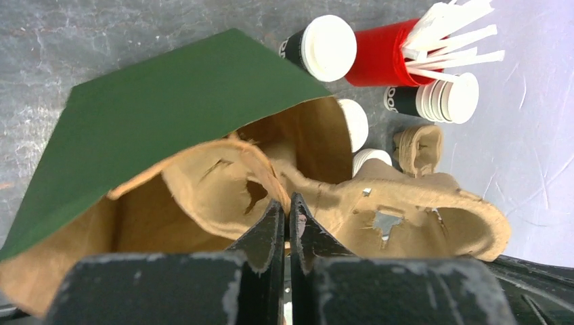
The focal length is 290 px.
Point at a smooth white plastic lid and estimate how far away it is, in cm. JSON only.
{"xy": [355, 115], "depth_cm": 45.8}
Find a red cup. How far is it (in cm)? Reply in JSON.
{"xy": [379, 68], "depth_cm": 48.5}
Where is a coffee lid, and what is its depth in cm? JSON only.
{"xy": [461, 95], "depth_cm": 50.4}
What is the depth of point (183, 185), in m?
0.207
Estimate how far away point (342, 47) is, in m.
0.420
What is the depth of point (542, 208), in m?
0.588
